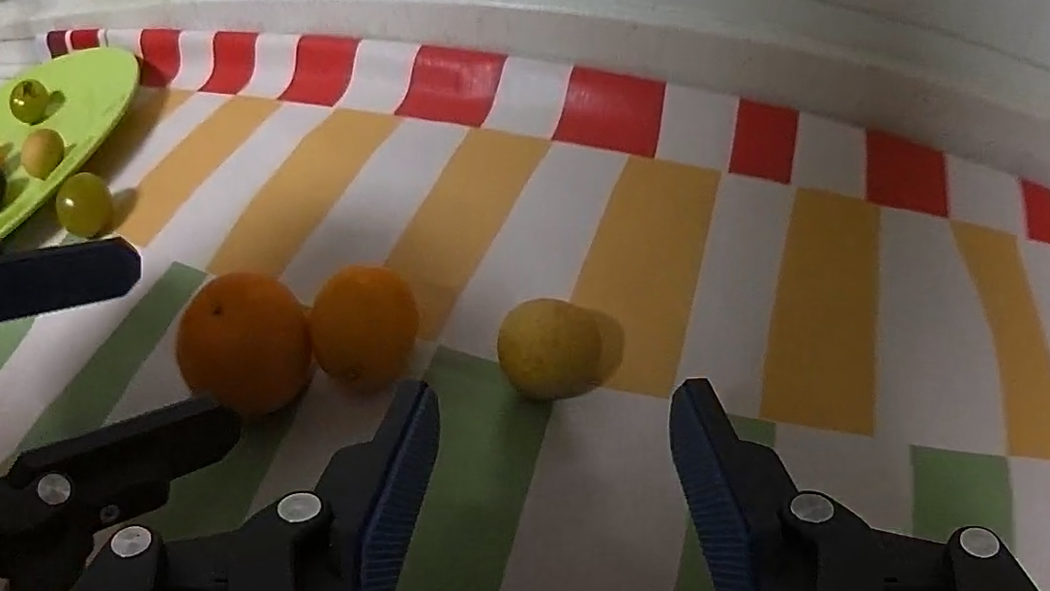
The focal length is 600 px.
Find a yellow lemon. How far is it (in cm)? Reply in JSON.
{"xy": [548, 346], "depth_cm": 15.3}
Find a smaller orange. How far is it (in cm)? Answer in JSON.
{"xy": [364, 324], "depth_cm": 15.3}
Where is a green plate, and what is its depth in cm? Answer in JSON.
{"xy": [91, 108], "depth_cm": 27.0}
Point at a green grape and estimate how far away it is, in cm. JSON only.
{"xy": [83, 203], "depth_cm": 19.6}
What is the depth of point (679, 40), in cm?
24.4
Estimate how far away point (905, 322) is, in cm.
18.1
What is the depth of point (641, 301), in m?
0.190
